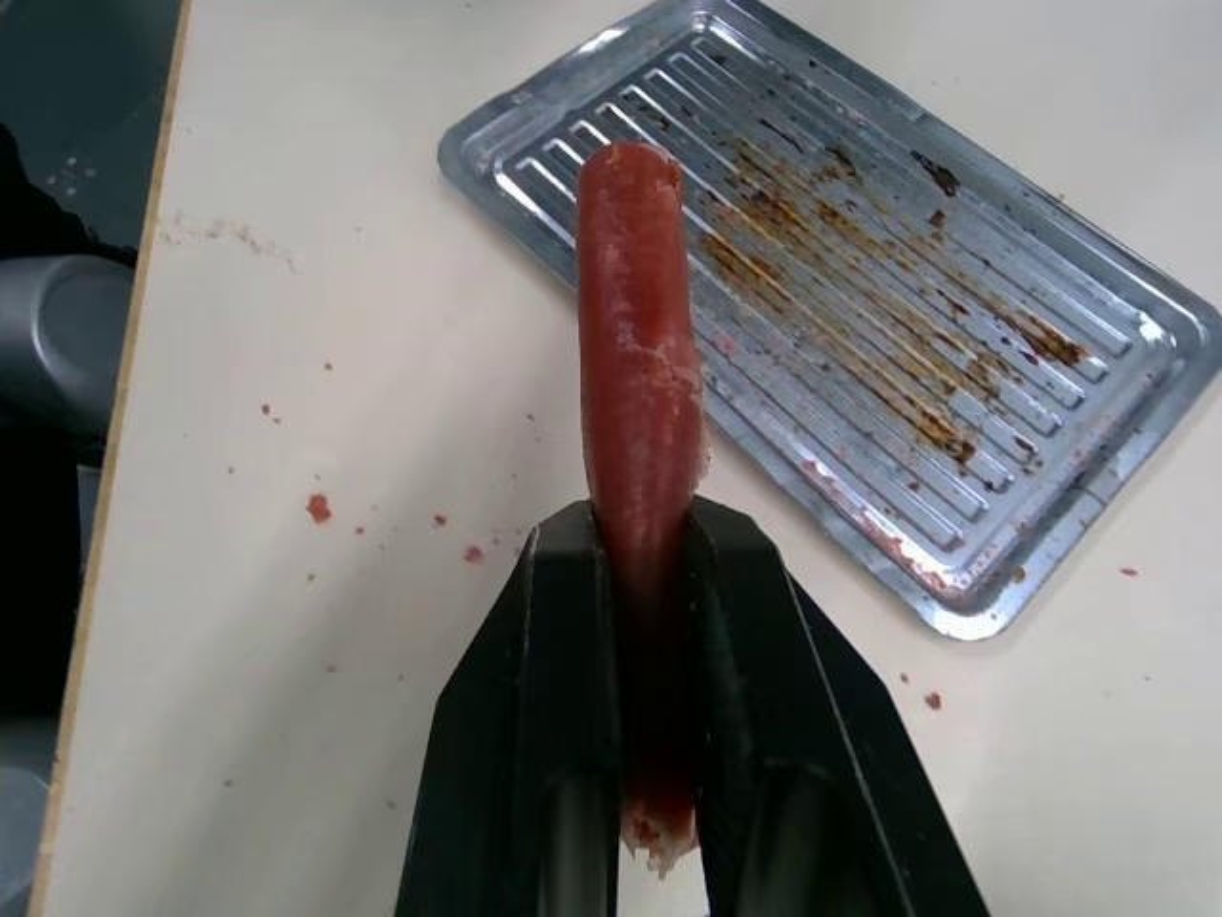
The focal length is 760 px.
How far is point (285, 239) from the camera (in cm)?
24.6
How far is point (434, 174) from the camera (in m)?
0.254
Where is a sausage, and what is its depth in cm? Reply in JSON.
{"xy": [638, 342], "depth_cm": 8.9}
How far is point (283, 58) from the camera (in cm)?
27.2
